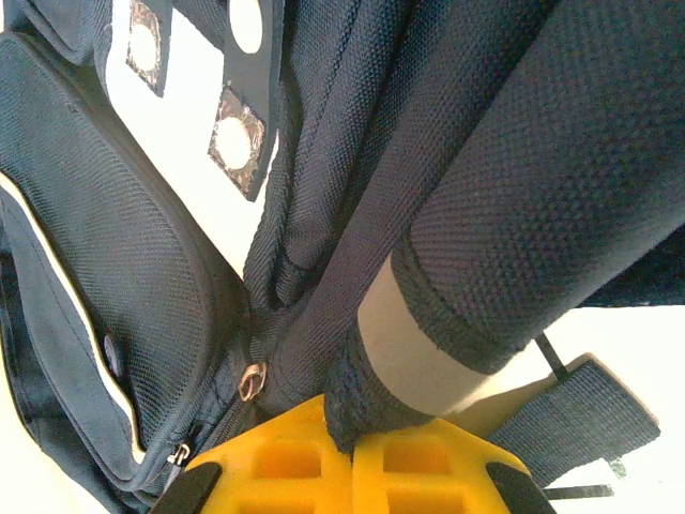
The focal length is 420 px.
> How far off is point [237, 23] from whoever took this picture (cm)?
11.1
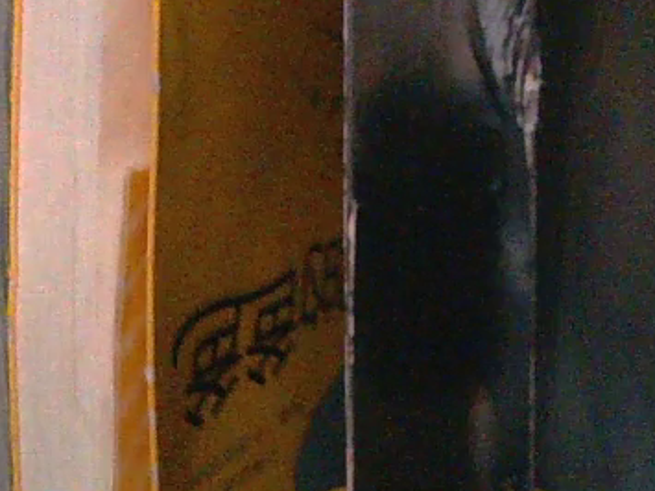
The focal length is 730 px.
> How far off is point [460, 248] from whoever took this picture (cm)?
5.2
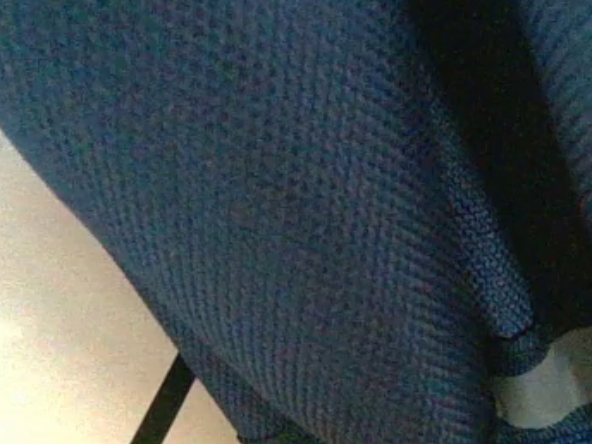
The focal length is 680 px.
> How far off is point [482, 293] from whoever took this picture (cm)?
6.9
